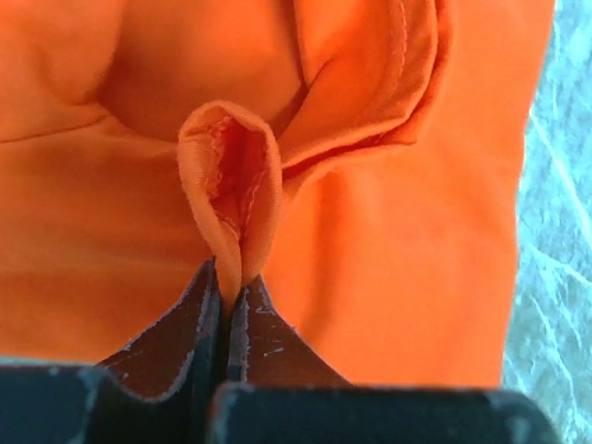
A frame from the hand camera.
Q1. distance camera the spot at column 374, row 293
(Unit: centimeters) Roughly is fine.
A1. 19 cm

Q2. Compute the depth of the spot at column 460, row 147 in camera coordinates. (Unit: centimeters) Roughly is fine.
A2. 21 cm

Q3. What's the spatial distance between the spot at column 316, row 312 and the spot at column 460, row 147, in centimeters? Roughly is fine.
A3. 8 cm

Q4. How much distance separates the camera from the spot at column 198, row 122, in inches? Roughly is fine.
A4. 5 in

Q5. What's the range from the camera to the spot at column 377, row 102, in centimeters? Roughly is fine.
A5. 16 cm

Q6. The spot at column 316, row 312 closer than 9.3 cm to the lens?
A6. no

